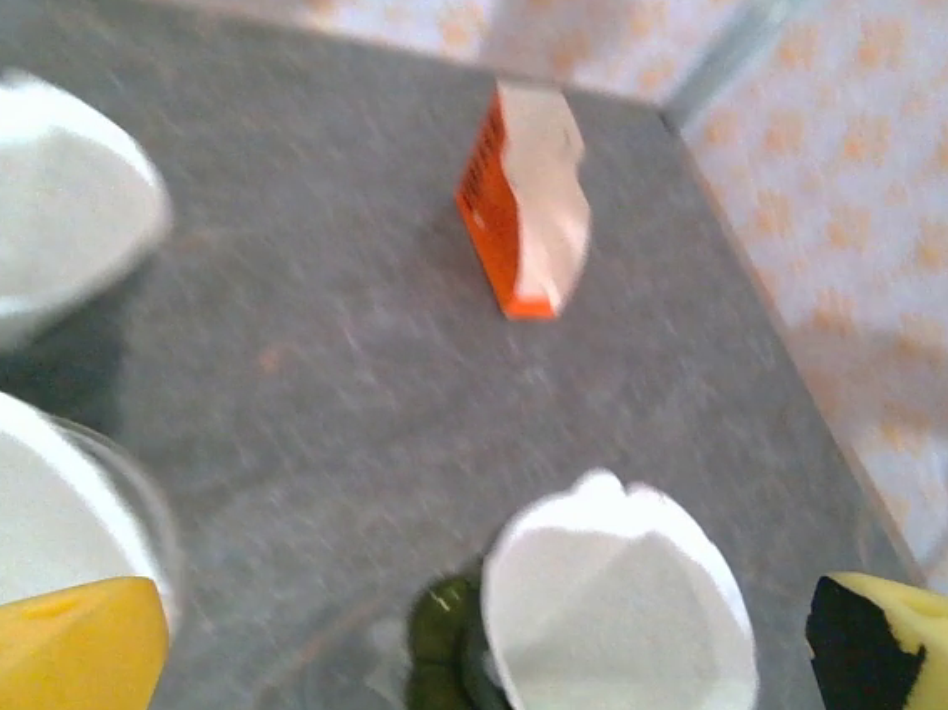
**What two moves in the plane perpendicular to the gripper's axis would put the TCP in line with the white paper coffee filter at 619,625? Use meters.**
The gripper should go 0.054 m right and 0.134 m down.

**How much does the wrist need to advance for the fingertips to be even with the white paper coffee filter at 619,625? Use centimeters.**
That'd be 12.2 cm.

